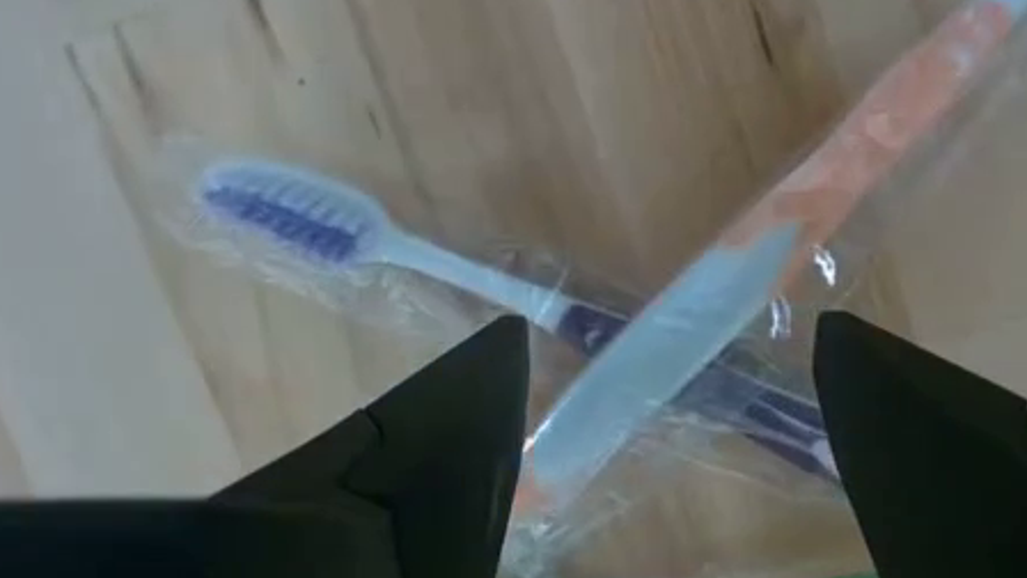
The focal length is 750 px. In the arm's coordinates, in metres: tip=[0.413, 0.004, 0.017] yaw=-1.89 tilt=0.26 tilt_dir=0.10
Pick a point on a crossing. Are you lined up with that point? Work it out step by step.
Crossing: at (663, 331)
Where the gripper would land: (682, 318)
Error right in the image ≈ -0.003 m
Error up in the image ≈ -0.002 m
Image right, in the arm's axes = (cos(yaw), sin(yaw)) = (cos(-1.89), sin(-1.89)) = (-0.314, -0.949)
Image up, in the arm's axes = (-sin(yaw), cos(yaw)) = (0.949, -0.314)
Move = error right · image right + error up · image up = -0.003 · (-0.314, -0.949) + (-0.002) · (0.949, -0.314) = (-0.001, 0.003) m
Goal = tip + move = (0.413, 0.004) + (-0.001, 0.003) = (0.412, 0.007) m
Length of the move = √((-0.001)² + 0.003²) = 0.003 m
Lined up (within 0.02 m)? 0.003 < 0.02, so yes
